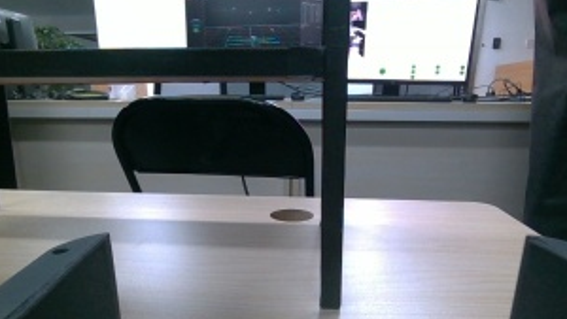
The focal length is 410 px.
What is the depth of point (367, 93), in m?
1.839
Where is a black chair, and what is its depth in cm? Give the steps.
Position in the image: (212, 144)
Edge pixels: (111, 142), (312, 148)
Size in the image = sqrt((312 - 111)**2 + (148 - 142)**2) = 201 px
True size ~ 44.3 cm
Depth = focal length * true size / size in the image = 410 * 44.3 / 201 = 90.4 cm
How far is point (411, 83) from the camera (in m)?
1.783
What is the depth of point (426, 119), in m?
1.476
